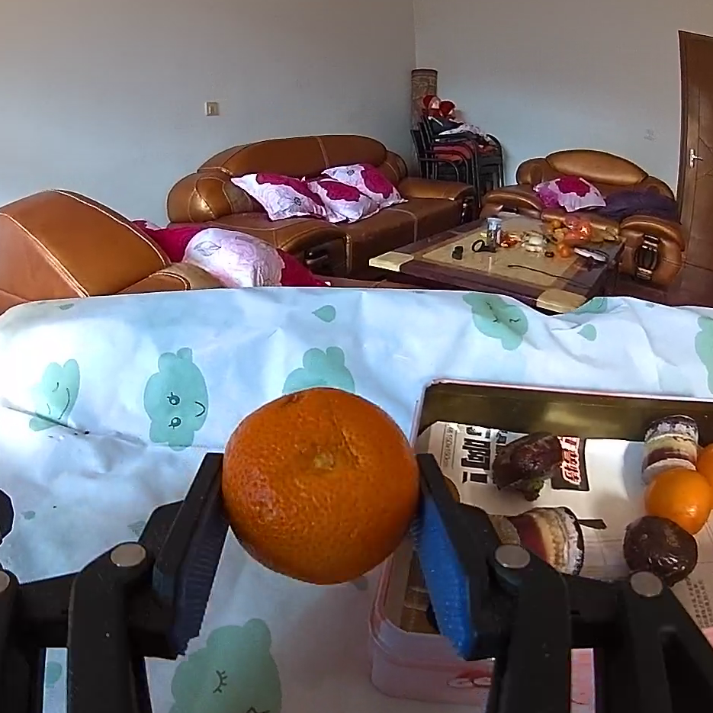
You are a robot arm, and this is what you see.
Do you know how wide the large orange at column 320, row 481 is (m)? roughly 0.043 m
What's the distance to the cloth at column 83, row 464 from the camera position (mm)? I'd say 254 mm.
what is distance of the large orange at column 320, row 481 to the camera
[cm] 9.5 cm from the camera.
